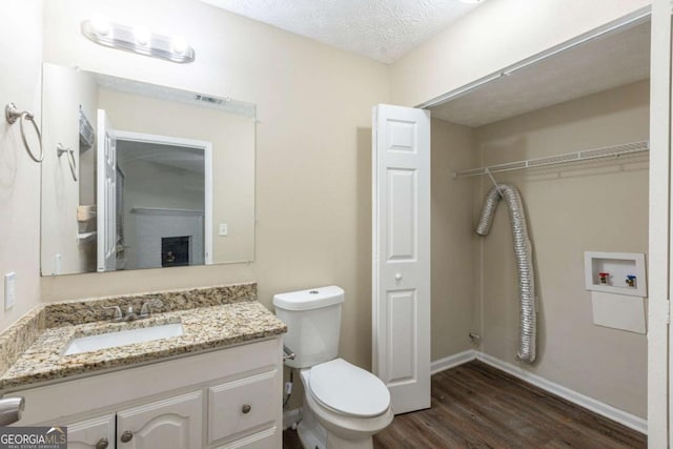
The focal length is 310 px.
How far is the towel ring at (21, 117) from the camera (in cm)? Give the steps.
Edge pixels: (6, 104), (43, 159)
True span ≈ 22.5 cm
Apparent span = √((43 − 6)² + (159 − 104)²) = 66 px
Distance = focal length × true span / apparent span = 310 × 22.5 / 66 = 105.7 cm
